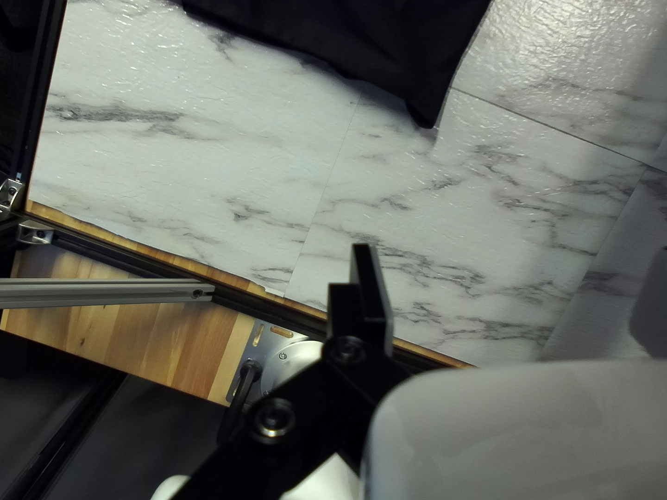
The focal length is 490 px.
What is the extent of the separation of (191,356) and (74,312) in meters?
0.15

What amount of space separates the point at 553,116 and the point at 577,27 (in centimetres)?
8.5

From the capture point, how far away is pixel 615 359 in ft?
1.95

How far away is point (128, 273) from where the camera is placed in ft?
1.81

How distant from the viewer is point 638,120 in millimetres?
519

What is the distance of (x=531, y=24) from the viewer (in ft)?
1.61

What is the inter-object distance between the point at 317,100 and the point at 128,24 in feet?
0.67

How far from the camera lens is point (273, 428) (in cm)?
9.2

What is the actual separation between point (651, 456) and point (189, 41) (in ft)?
1.70

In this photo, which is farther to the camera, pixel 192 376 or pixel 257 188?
pixel 192 376

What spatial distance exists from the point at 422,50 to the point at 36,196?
0.44 m

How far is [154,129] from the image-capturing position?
1.671ft

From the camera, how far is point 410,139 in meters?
0.52

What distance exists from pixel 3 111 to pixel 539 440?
65.24 inches

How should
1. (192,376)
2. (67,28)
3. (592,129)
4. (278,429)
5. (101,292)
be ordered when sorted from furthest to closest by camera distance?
(192,376)
(592,129)
(67,28)
(101,292)
(278,429)

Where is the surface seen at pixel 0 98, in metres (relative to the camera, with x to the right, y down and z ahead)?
(-0.944, -0.431, 1.333)

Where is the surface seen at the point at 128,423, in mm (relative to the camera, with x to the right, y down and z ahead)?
(-421, 356, 976)

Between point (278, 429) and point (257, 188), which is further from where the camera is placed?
point (257, 188)

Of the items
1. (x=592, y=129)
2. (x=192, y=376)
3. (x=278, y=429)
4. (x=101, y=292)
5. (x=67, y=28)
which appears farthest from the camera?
(x=192, y=376)

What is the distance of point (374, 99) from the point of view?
50.7cm

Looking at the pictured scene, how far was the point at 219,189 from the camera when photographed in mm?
529

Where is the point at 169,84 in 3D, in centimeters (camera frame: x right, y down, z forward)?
(-17.0, -17.1, 49.7)

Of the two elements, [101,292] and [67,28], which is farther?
[67,28]
